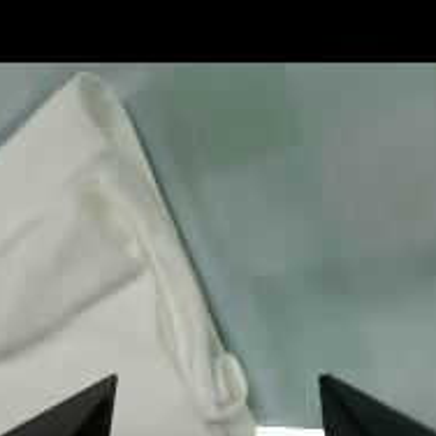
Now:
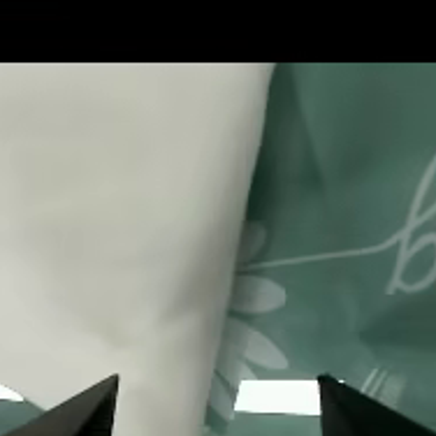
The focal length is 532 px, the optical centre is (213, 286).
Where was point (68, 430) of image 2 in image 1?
on the gripper
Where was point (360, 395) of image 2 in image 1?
on the gripper
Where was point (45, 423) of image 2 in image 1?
on the gripper
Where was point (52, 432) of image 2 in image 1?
on the gripper
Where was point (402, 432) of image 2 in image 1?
on the gripper
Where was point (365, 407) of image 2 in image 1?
on the gripper
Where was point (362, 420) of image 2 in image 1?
on the gripper
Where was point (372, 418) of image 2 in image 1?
on the gripper
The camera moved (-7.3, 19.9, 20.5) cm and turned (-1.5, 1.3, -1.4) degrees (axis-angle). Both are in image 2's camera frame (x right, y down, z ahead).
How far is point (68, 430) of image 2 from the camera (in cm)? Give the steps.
In image 1: it moves with the camera, so can't triangulate
Depth ≈ 14.7 cm
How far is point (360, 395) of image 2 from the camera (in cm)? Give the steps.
In image 1: it moves with the camera, so can't triangulate
Depth ≈ 17.4 cm
